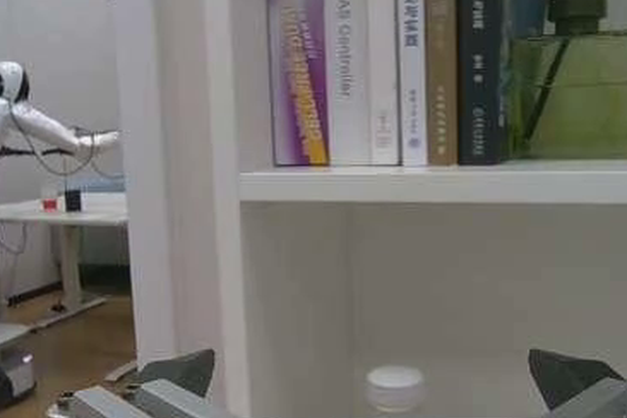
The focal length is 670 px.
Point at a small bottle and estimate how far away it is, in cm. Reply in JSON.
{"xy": [394, 386], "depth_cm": 45.0}
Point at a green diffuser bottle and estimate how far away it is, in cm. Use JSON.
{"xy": [578, 79], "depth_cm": 47.4}
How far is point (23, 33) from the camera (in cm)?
448.8
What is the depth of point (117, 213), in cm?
312.4
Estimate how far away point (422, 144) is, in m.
0.456
